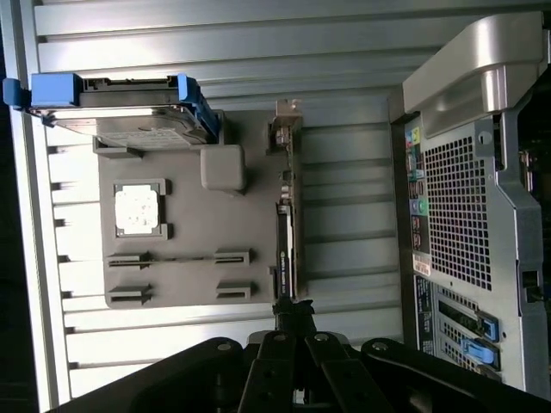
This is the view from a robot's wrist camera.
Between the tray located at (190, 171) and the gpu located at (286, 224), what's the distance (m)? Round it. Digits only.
0.14
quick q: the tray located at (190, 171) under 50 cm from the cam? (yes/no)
yes
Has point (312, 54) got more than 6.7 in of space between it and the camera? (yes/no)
yes
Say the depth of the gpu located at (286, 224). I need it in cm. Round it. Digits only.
29
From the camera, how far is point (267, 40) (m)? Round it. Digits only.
0.37
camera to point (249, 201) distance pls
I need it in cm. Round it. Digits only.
37
